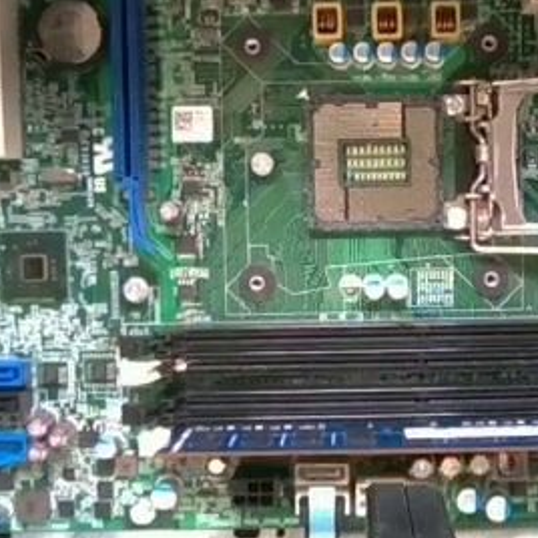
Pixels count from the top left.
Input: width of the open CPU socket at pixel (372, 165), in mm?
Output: 40 mm
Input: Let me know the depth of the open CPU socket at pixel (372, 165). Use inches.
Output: 9.9 in
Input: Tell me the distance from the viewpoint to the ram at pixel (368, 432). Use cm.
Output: 23.9 cm
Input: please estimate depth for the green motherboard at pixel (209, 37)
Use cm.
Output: 24.9 cm
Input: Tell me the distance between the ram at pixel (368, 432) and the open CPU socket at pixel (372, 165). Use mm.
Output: 83 mm
